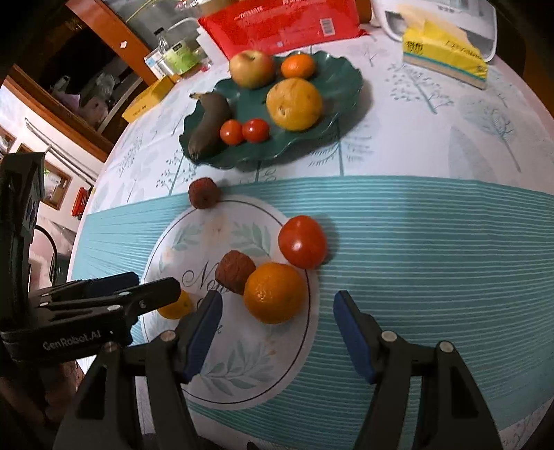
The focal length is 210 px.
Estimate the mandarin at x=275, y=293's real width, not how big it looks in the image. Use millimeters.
38 mm
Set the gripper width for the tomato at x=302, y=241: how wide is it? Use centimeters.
3.1 cm
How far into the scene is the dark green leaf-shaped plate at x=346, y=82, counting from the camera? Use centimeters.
18.3 cm
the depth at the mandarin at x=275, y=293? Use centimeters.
12.0 cm
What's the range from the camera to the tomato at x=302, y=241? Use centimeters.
13.3 cm
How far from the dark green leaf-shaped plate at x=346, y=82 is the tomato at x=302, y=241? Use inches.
7.7 in
